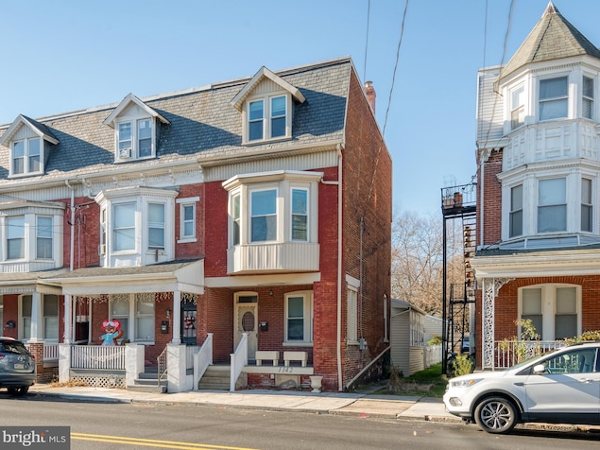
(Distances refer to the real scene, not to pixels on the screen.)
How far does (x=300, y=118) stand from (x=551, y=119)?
7708 mm

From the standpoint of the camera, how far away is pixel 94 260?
21900 millimetres

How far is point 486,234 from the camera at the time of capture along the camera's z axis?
60.8ft

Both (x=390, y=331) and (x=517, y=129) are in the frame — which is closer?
(x=517, y=129)

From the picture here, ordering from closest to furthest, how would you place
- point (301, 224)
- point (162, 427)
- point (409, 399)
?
point (162, 427) < point (409, 399) < point (301, 224)

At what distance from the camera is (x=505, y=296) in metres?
17.6

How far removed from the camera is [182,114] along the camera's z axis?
71.9 feet

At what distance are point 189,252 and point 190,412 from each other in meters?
7.24

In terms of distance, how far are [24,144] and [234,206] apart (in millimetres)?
10207

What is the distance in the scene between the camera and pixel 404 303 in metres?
27.6

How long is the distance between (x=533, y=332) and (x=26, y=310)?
730 inches

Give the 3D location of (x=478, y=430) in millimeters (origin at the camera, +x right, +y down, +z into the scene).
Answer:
(3468, 3991, 11534)

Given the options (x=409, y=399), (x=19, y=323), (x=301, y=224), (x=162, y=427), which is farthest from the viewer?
(x=19, y=323)

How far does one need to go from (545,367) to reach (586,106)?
386 inches

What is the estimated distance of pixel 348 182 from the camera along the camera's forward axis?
18.9m

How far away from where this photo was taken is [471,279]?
22583 millimetres

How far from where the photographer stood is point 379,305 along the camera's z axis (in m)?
24.5

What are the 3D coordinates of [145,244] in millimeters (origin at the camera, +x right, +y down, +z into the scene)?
(-5268, 658, 20183)

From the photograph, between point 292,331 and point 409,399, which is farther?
point 292,331

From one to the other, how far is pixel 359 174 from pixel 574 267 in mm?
7846

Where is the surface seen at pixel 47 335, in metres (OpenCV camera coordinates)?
(-9.72, 4.24, 22.87)

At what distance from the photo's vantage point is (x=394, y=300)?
2832 cm

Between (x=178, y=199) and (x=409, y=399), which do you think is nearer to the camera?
(x=409, y=399)
